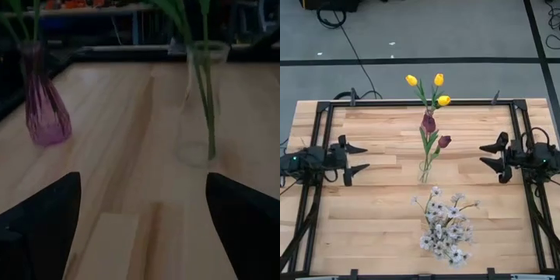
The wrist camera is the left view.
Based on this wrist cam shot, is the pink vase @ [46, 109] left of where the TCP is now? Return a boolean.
true
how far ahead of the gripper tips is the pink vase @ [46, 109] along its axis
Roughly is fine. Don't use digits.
two hundred seventy-eight millimetres
